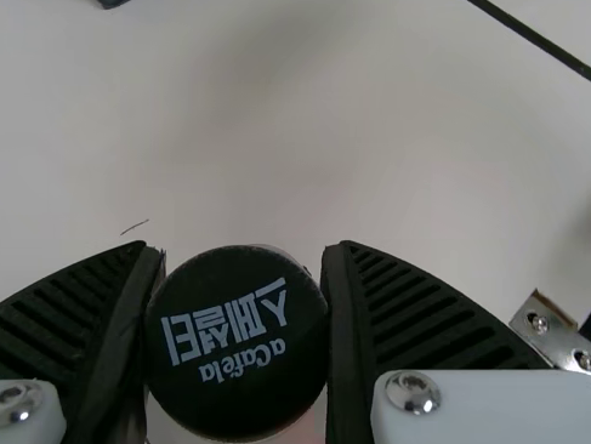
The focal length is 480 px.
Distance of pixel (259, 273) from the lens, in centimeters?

~10.4 cm

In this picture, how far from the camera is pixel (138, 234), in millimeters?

~341 mm

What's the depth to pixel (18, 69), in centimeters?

~39.1 cm

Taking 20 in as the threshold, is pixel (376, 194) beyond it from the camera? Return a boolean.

false

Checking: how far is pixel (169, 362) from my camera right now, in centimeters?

~9.5 cm

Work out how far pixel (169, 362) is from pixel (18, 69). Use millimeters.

~397 mm

